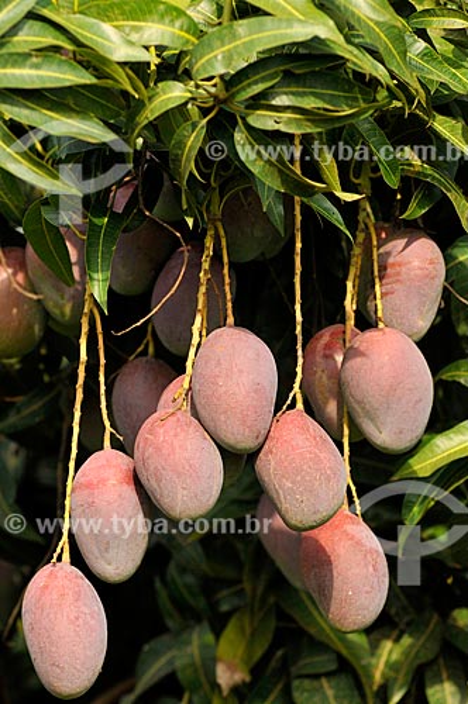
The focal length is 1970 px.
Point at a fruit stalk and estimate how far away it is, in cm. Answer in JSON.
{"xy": [348, 331], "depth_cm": 176.4}
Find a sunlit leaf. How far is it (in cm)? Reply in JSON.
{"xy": [102, 248], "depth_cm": 173.5}
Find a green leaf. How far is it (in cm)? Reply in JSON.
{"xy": [247, 42], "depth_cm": 156.7}
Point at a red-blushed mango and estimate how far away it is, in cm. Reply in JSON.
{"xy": [64, 630], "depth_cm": 164.9}
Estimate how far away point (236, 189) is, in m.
1.748
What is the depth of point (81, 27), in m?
1.562
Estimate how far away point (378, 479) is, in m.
2.044
